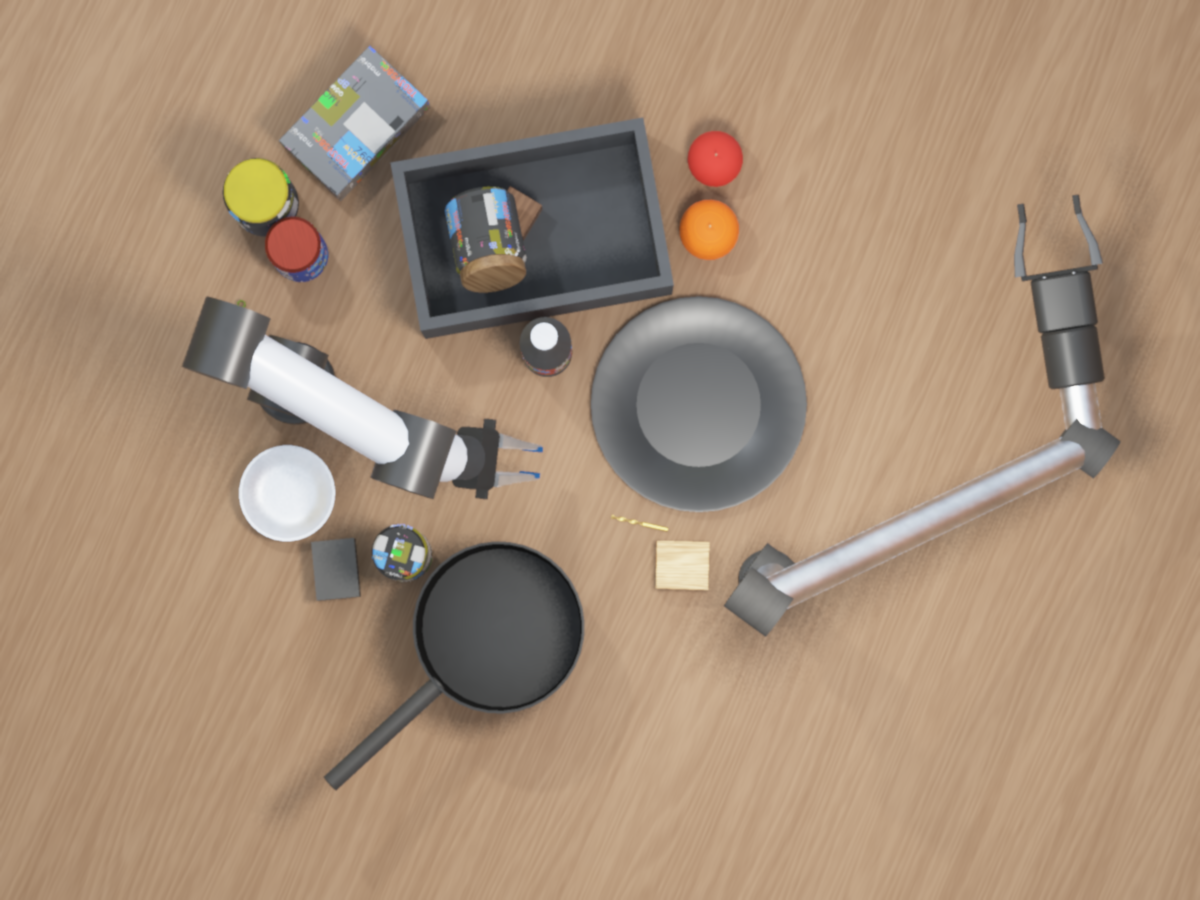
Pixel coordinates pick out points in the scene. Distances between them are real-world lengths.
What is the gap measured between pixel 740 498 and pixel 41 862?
93.7 centimetres

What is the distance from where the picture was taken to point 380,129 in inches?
176.02

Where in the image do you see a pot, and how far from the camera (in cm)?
(486, 638), 449.6 cm

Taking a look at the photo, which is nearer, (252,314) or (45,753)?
(252,314)

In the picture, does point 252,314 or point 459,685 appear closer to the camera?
point 252,314

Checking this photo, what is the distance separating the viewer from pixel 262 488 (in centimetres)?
450.5

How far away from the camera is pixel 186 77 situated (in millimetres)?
4536

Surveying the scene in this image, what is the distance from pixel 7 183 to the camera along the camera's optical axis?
178.33 inches

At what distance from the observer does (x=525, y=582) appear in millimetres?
4499

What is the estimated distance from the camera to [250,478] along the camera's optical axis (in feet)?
14.750

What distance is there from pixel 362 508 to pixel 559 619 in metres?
0.270

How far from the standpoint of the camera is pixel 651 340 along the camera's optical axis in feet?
14.789

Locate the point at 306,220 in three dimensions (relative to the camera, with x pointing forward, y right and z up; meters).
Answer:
(4.407, -0.343, 0.268)

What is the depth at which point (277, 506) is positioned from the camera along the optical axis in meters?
4.505

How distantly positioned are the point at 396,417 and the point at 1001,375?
797 millimetres

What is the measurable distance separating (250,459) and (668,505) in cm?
50.2

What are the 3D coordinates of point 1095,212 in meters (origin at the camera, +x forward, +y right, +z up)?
(4.525, 0.594, 0.285)

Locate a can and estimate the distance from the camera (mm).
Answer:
[296,249], 4402 mm
